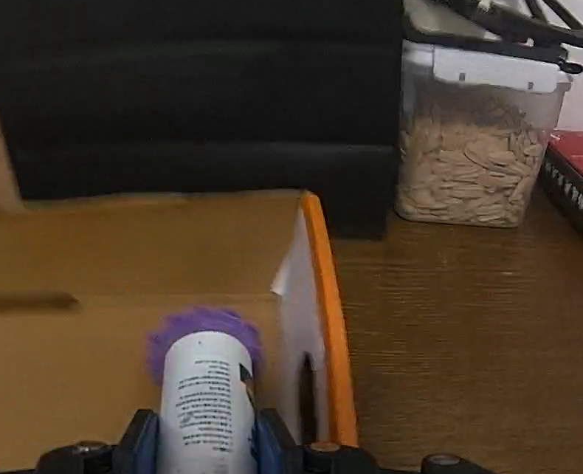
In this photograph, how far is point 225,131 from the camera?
0.317m

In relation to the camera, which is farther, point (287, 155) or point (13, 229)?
point (287, 155)

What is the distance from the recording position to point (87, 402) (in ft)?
0.797

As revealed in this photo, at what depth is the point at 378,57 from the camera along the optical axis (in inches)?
11.24

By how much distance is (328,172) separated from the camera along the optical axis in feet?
1.077

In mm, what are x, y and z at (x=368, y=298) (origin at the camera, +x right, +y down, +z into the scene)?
(44, 34, 307)

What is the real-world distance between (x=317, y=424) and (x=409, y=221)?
210mm

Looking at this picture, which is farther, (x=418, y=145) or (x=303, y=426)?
(x=418, y=145)

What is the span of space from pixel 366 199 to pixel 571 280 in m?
0.143

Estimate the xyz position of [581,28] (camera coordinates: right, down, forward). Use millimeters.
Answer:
(187, -134, 297)

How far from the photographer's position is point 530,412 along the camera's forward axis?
9.55 inches

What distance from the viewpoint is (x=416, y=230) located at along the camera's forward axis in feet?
1.175

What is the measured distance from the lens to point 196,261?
28.6 centimetres

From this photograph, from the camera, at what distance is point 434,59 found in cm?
28.4

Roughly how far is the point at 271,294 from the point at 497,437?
0.462 feet

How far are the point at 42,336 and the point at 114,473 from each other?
8.37 inches

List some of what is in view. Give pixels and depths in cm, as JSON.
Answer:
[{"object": "seed container", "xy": [471, 145], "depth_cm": 32.4}, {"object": "white printed bottle", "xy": [206, 410], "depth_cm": 12.8}]

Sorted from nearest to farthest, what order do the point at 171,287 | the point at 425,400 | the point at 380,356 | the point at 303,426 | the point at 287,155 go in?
the point at 303,426, the point at 425,400, the point at 380,356, the point at 171,287, the point at 287,155
